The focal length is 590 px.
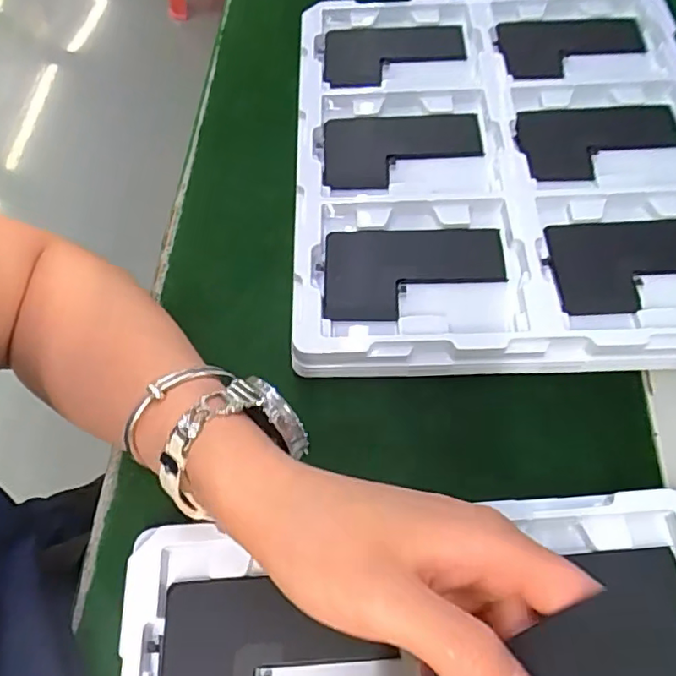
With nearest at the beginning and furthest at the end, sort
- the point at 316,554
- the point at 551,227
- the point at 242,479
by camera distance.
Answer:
the point at 316,554, the point at 242,479, the point at 551,227

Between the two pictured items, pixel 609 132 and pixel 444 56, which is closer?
pixel 609 132

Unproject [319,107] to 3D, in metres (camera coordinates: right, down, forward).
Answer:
(-0.013, -0.162, 0.414)

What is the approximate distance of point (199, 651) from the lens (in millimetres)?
268

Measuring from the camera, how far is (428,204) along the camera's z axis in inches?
14.57

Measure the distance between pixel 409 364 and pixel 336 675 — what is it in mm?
157

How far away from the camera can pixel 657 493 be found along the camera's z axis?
11.26 inches

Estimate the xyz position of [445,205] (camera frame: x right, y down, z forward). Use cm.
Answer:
(6.8, -8.3, 37.1)

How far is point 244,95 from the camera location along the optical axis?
480 millimetres

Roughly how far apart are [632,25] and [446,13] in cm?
13.9

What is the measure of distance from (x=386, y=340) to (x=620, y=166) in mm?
202

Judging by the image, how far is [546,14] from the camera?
1.501 ft

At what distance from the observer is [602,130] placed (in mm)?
397

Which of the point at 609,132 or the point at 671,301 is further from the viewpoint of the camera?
the point at 609,132

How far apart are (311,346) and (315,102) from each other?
19.6 centimetres

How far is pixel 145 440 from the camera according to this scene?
0.266 m

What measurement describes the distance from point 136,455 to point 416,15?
1.298 feet

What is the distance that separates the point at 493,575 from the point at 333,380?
0.170 m

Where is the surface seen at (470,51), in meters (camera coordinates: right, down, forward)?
(0.099, -0.214, 0.440)

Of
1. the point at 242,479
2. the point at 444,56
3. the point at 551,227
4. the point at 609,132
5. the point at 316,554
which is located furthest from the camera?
the point at 444,56

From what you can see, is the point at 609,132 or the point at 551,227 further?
the point at 609,132

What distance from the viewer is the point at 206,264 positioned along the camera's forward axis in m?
0.387

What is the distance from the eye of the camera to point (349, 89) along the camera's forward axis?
422 millimetres
